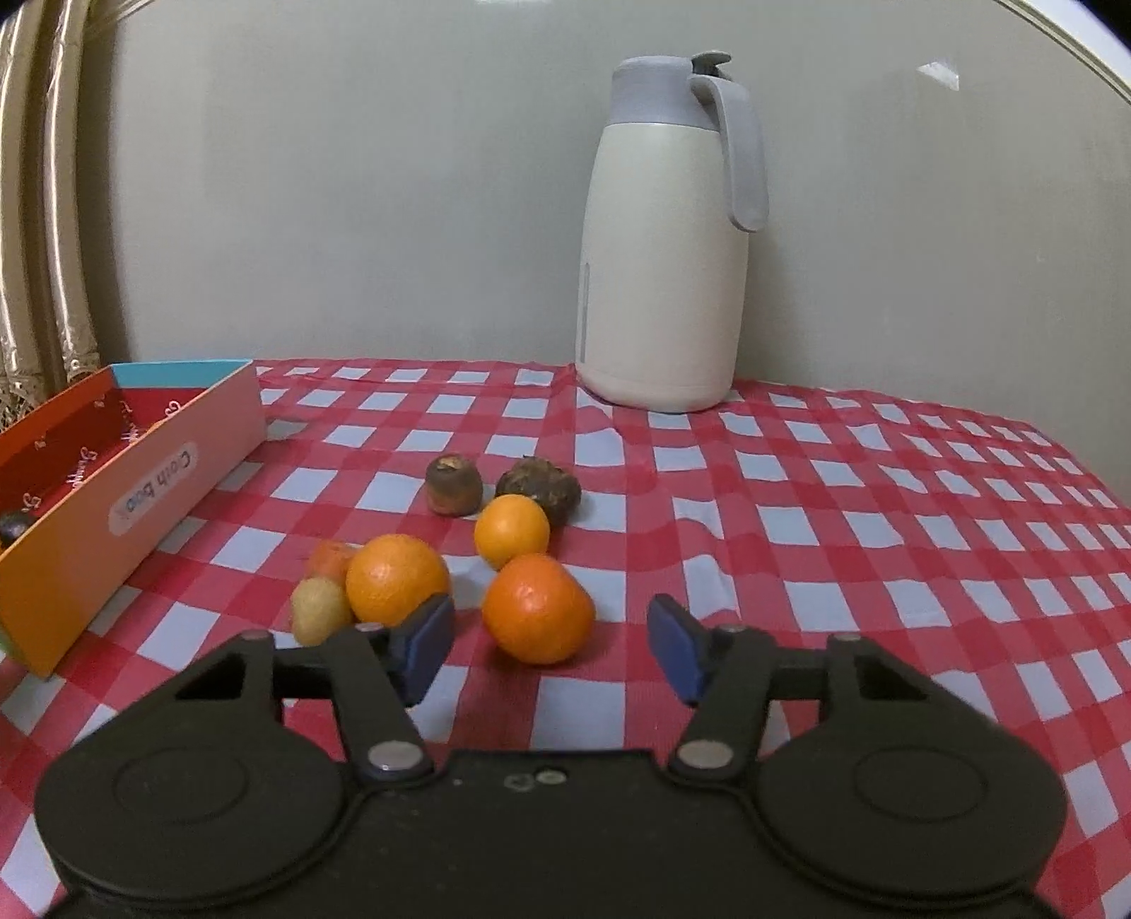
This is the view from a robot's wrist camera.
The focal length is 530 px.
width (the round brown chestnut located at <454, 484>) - 2.9 cm.
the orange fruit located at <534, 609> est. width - 3.7 cm.
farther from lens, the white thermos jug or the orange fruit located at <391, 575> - The white thermos jug.
